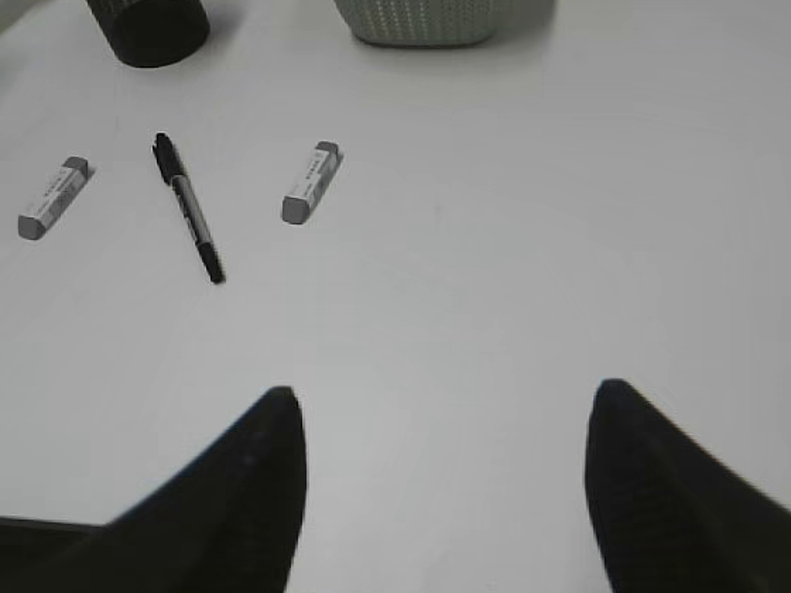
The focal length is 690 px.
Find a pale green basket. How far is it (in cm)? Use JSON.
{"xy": [387, 12], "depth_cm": 49.6}
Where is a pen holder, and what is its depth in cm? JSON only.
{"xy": [151, 21], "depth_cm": 51.5}
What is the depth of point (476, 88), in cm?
49.8
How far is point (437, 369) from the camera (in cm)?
37.1
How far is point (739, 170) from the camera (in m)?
0.437
